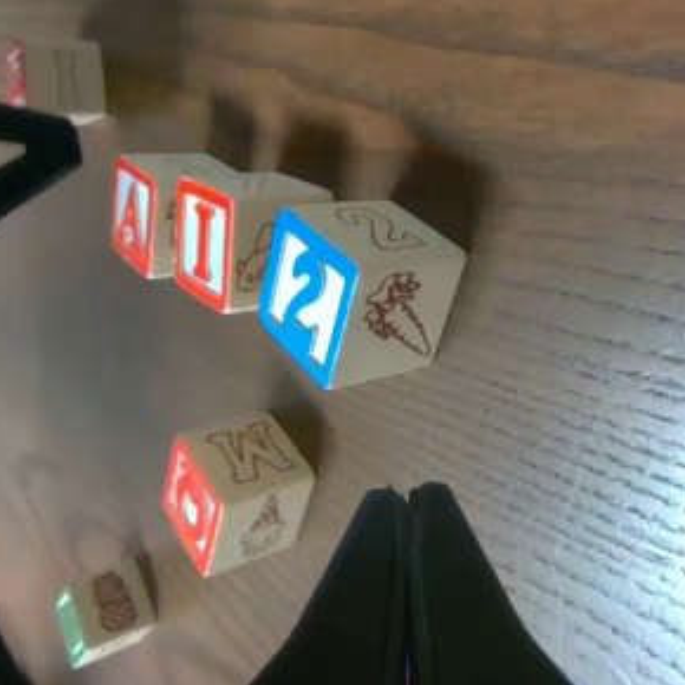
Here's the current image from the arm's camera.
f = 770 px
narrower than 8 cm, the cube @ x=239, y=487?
Yes
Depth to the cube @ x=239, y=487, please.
The depth is 20.5 cm.
